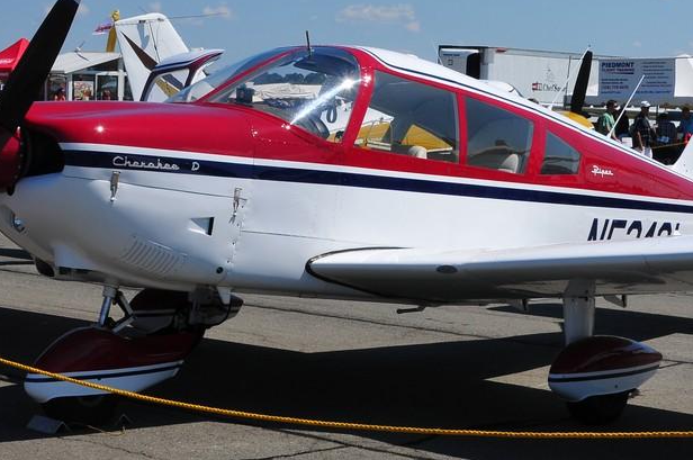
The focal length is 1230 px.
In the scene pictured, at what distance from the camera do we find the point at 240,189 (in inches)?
265

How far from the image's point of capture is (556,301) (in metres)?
12.2

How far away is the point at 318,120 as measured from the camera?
7.00 metres

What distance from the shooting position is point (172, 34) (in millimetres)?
31283

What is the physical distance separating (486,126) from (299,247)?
1.51m

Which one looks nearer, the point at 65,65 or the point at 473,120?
the point at 473,120

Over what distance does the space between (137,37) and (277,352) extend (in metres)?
25.1

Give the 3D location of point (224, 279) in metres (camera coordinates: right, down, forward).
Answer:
(-0.66, 0.27, 6.85)

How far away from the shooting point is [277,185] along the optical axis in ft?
22.4

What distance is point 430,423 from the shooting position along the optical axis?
710cm

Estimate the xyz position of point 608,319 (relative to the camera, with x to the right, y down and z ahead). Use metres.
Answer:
(2.27, 0.79, 10.54)

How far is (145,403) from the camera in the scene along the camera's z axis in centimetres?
743

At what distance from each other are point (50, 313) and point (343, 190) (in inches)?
179

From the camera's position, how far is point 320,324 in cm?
1059

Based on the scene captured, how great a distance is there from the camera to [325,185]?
6.97 m

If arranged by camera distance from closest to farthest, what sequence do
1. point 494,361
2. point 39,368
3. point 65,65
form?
point 39,368 → point 494,361 → point 65,65

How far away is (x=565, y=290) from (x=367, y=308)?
454cm

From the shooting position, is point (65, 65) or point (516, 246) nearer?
point (516, 246)

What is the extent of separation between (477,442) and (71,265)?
2.34m

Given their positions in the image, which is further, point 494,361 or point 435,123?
point 494,361

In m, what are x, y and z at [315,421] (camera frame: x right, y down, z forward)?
(-0.16, 1.05, 6.86)

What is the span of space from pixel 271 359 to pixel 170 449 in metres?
2.59

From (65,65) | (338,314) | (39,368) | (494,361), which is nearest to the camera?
(39,368)
